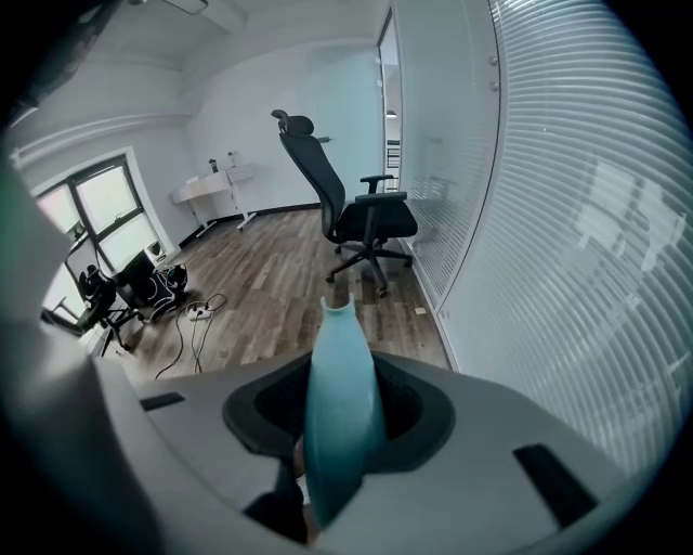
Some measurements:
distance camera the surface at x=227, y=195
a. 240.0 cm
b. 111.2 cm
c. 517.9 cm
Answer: a
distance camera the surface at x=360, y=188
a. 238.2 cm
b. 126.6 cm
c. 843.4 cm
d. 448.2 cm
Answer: a
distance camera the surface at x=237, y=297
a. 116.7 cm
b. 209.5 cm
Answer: a
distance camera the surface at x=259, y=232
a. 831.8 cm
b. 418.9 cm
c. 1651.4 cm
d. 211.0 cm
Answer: d
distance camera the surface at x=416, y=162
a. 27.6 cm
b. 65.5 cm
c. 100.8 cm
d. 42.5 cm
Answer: c
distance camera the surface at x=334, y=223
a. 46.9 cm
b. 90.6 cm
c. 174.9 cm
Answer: b
